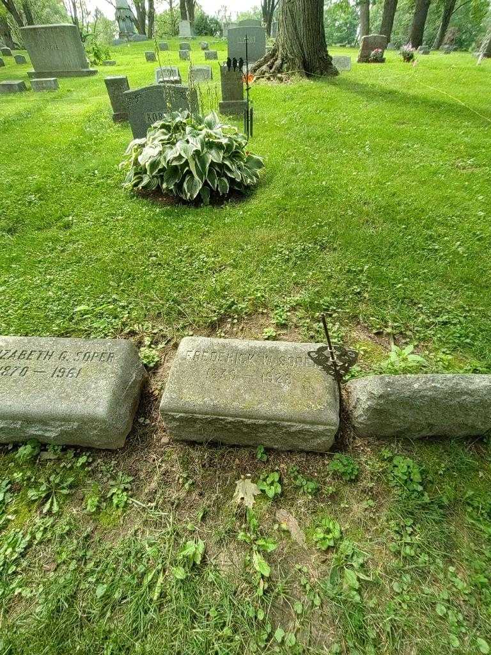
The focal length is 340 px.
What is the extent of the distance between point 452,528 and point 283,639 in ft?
3.35

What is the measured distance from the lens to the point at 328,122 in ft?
22.0

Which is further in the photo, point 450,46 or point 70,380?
point 450,46

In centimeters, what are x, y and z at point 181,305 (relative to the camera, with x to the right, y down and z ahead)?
(-61, -21, 319)

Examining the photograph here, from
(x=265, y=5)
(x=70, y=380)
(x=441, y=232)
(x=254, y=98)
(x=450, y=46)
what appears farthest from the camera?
(x=265, y=5)

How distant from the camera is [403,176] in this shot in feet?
15.8

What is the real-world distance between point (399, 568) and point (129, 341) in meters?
2.08

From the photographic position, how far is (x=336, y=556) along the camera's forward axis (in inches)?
68.6

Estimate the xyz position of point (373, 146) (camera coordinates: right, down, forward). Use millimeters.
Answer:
(2172, -3072, 5738)

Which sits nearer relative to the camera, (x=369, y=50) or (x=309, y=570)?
(x=309, y=570)

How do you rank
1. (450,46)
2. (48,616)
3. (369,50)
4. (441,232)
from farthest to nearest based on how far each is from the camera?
(450,46) > (369,50) > (441,232) > (48,616)

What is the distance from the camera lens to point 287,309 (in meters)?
3.07

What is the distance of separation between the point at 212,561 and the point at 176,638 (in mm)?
328

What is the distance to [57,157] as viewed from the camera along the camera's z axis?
6.18 metres

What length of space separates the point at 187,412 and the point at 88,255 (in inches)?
104

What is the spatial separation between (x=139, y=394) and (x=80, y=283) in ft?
5.55

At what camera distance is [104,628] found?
1562 mm

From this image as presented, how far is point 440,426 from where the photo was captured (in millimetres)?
2055

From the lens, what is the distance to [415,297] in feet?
10.1

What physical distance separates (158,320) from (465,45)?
58202mm

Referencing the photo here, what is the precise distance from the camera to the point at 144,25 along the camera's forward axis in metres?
36.1

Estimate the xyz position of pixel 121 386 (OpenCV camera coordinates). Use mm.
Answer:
(-790, 374, 2162)
